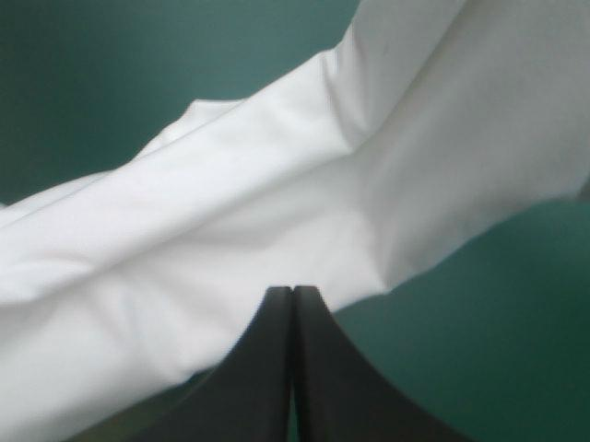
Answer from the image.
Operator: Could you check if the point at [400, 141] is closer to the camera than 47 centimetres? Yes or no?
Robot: yes
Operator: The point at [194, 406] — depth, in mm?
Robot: Looks like 67 millimetres.
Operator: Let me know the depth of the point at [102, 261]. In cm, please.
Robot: Close to 24.0 centimetres.
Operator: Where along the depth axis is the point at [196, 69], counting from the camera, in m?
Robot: Around 0.259 metres.
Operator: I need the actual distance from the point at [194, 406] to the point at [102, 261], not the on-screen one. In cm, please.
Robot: I get 19.3 centimetres.
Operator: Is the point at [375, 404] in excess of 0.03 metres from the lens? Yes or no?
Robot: yes
